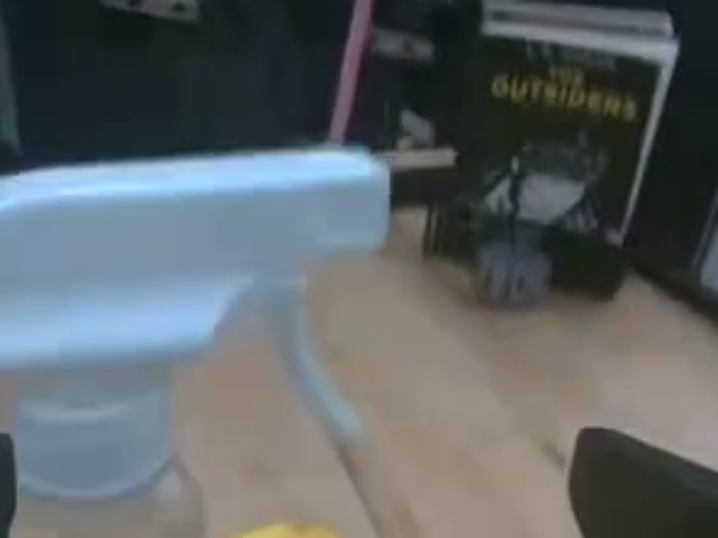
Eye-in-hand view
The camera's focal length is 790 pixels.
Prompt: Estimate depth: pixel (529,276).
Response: 69.2 centimetres

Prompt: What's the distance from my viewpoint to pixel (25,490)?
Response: 14.4 centimetres

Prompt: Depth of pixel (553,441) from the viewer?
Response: 53.1 centimetres

